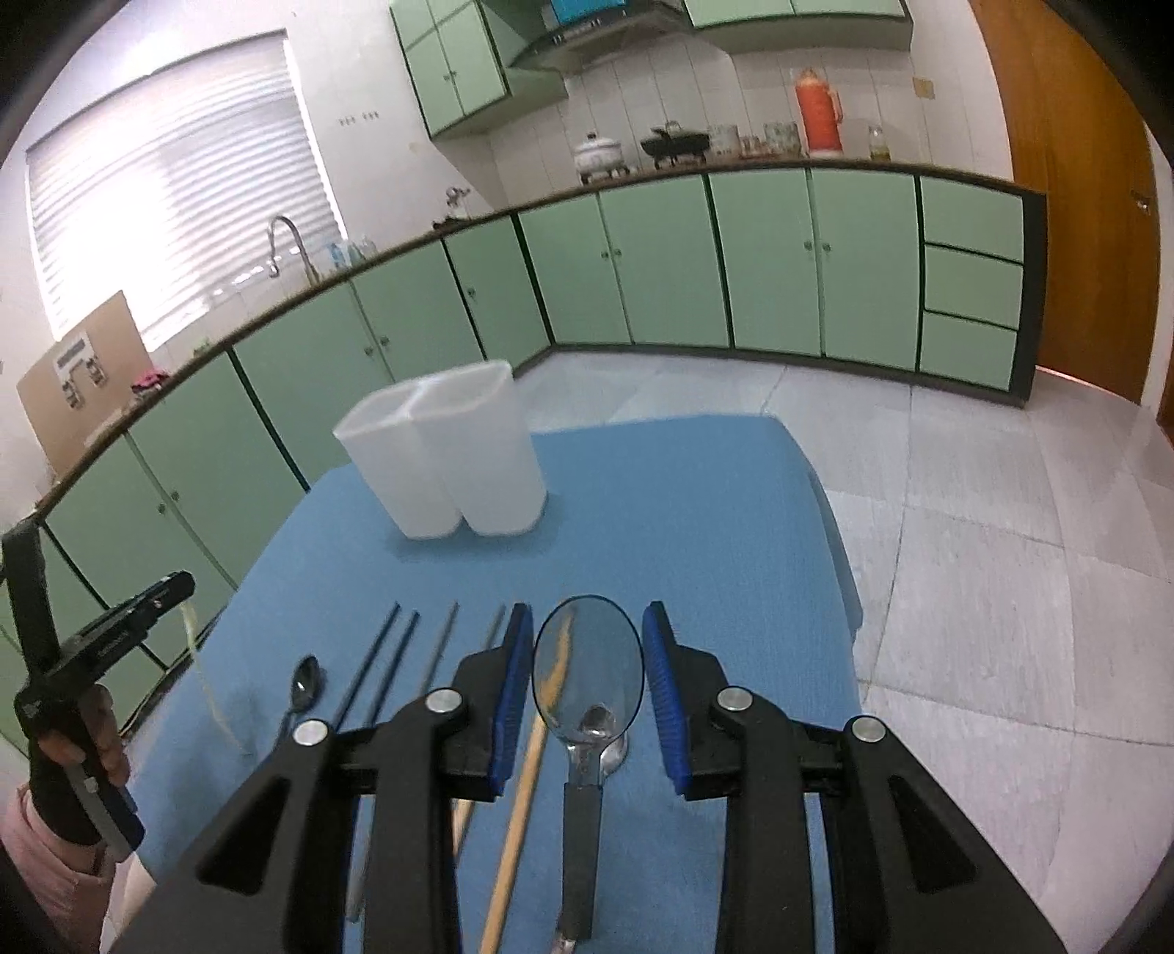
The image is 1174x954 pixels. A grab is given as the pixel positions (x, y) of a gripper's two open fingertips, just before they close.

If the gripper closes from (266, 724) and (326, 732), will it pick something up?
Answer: No

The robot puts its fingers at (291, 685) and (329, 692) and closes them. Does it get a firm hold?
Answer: Yes

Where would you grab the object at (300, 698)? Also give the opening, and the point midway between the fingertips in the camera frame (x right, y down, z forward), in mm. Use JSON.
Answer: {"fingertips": [[285, 678], [342, 686]], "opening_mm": 71, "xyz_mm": [-216, 143, 284]}

